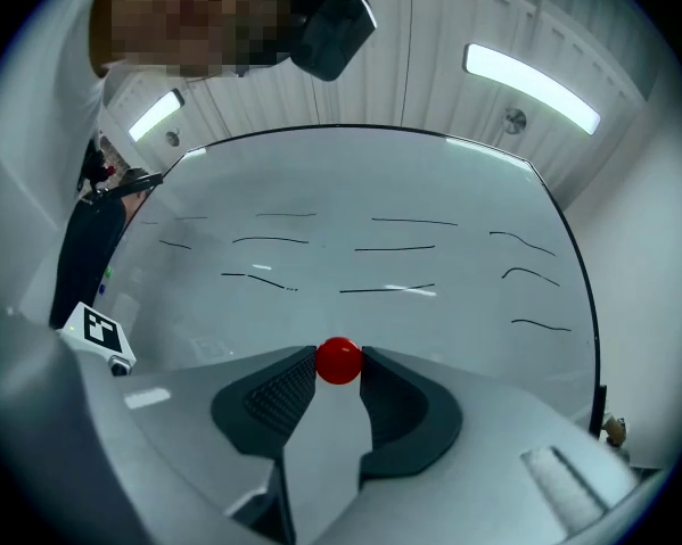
Can you see whether the whiteboard at 370,201 or the red magnet at 339,360 is farther from the camera?
(A) the red magnet
(B) the whiteboard
(B) the whiteboard
how far between the whiteboard at 370,201 and the spot at pixel 395,305
(A) 155 millimetres
(B) 235 millimetres
(C) 542 millimetres
(D) 357 millimetres
(A) 155 millimetres
Tell me if the spot at pixel 218,187 is nearer to the camera than 800 millimetres.
(A) No
(B) Yes
(B) Yes
